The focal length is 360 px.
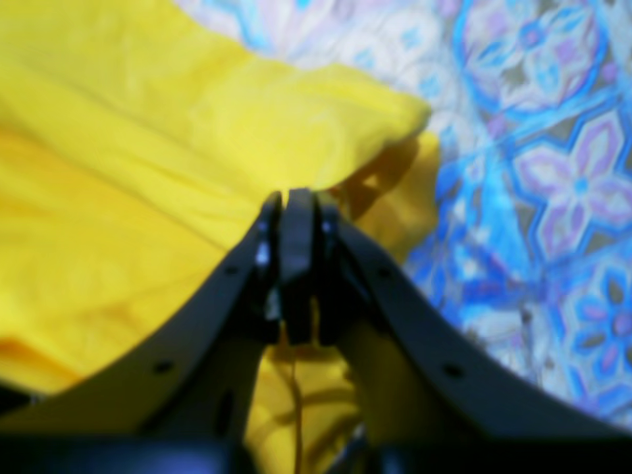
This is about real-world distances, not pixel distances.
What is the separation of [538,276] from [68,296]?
0.853 ft

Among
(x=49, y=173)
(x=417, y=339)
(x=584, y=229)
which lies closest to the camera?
(x=417, y=339)

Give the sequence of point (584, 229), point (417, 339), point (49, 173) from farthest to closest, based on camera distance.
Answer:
point (584, 229)
point (49, 173)
point (417, 339)

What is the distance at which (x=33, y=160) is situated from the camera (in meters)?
0.176

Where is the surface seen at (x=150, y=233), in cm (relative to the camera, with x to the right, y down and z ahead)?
(-8.6, -0.2, 18.5)

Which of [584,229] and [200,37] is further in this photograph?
[584,229]

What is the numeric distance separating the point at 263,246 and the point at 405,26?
0.554ft

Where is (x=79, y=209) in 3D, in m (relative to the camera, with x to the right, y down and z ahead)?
(-0.123, -0.014, 0.183)

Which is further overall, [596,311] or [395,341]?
[596,311]

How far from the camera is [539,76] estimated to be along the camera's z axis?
0.672ft

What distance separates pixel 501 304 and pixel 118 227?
22.0 centimetres

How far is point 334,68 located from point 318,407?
0.604 ft

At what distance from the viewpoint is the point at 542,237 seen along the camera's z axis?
214 mm

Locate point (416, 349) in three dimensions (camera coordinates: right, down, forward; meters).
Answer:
(0.017, 0.019, 0.061)

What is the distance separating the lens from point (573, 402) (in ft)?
0.745

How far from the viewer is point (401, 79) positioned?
198 mm

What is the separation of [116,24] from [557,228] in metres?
0.261

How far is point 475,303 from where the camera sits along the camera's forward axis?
214 millimetres

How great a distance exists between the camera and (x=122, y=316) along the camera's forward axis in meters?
0.182

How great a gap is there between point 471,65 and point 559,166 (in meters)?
0.078

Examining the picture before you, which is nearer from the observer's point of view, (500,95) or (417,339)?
(417,339)

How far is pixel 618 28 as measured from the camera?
20.6 cm

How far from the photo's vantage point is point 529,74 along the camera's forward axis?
8.04 inches
